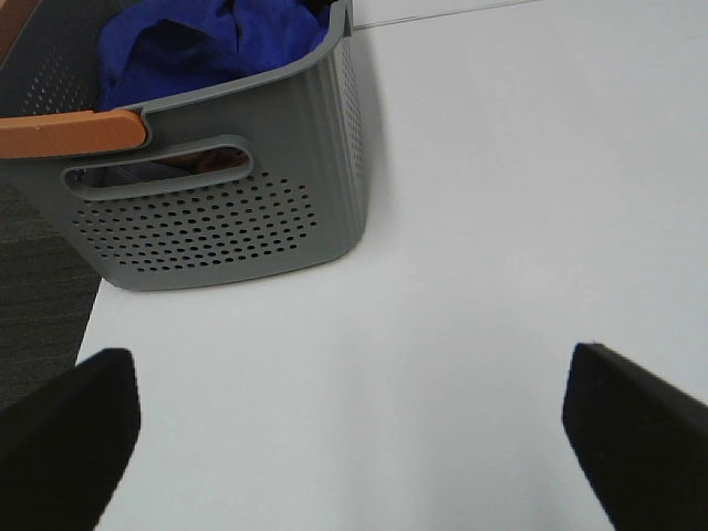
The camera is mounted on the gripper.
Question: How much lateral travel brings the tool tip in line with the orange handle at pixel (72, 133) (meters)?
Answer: Should be 0.155 m to the left.

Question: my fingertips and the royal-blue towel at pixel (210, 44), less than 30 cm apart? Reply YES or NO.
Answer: NO

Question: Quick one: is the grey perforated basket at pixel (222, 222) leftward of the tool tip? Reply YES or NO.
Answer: YES

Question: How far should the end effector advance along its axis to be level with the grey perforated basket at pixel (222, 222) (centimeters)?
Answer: 27.3 cm in the pointing direction.

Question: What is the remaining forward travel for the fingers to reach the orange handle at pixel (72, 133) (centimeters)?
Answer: That'd be 21.3 cm.

